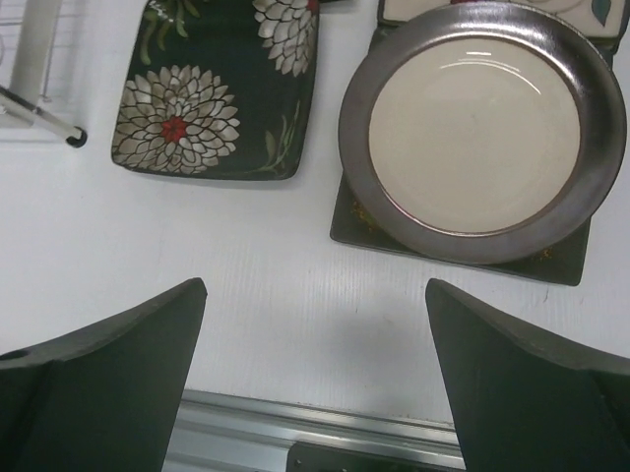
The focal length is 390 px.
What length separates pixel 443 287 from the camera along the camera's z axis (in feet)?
0.433

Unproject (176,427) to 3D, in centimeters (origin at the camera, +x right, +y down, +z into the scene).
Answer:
(-13.3, 17.8, 36.4)

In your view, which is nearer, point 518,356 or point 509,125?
point 518,356

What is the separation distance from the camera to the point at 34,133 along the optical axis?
445 millimetres

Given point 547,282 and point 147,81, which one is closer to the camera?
point 547,282

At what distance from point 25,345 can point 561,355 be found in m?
0.500

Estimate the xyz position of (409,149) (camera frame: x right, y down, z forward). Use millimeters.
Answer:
(83, -81, 339)

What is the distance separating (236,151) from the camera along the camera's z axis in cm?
37.4

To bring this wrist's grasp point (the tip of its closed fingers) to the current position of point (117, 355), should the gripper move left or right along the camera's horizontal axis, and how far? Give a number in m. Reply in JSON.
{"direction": "left", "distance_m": 0.044}

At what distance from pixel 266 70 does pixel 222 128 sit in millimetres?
73

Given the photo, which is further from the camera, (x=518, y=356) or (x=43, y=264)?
(x=43, y=264)

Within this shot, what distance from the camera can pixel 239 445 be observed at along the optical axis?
0.351m

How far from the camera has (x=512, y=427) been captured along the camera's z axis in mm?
84

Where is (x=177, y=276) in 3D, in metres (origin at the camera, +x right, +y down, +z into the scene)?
(-0.140, 0.036, 0.387)

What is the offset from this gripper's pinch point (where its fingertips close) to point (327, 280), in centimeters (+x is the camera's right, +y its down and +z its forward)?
(1.2, 1.9, 21.0)

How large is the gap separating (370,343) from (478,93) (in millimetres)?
240

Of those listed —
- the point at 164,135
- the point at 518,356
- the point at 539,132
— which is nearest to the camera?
the point at 518,356

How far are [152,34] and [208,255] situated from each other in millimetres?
240

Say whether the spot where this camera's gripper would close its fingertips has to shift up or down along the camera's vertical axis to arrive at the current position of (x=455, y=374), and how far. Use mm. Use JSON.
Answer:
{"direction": "down", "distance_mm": 24}

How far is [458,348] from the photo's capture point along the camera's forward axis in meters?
0.116

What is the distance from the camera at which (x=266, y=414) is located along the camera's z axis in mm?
352

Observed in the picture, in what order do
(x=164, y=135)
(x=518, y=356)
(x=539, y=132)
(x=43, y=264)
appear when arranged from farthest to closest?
(x=43, y=264) → (x=164, y=135) → (x=539, y=132) → (x=518, y=356)

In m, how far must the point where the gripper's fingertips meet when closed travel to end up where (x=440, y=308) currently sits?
0.048

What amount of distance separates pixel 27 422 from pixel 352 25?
424 millimetres

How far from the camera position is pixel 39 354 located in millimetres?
75

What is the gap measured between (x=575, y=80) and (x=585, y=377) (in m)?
0.336

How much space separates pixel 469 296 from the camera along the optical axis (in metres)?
0.121
